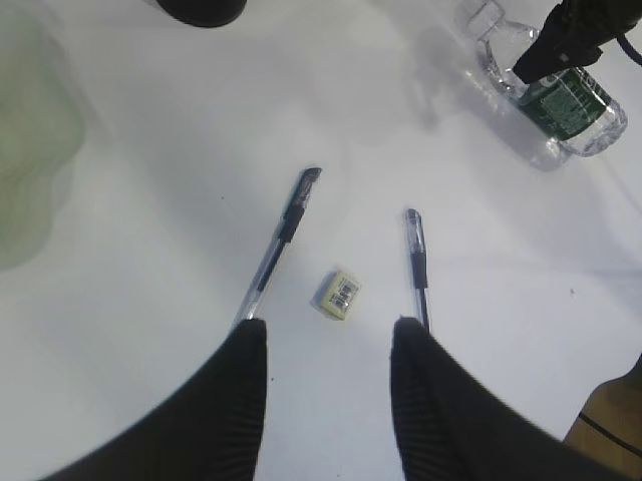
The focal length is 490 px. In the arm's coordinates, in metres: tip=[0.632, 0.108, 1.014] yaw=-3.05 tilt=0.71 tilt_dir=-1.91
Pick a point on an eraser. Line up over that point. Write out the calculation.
Eraser: pixel (341, 295)
Spot straight below the gripper: (206, 355)
Offset right in the image ≈ 0.095 m
Offset up in the image ≈ 0.044 m
Image right, in the arm's axes = (cos(yaw), sin(yaw)) = (cos(-3.05), sin(-3.05)) = (-0.996, -0.091)
Image up, in the arm's axes = (-sin(yaw), cos(yaw)) = (0.091, -0.996)
Move = offset right * image right + offset up * image up = 0.095 * (-0.996, -0.091) + 0.044 * (0.091, -0.996) = (-0.091, -0.052) m
Goal = tip + move = (0.632, 0.108) + (-0.091, -0.052) = (0.541, 0.056) m
Length of the move = sqrt((-0.091)^2 + (-0.052)^2) = 0.105 m
Lined up to begin with (within 0.02 m)? 0.105 >= 0.02, so no
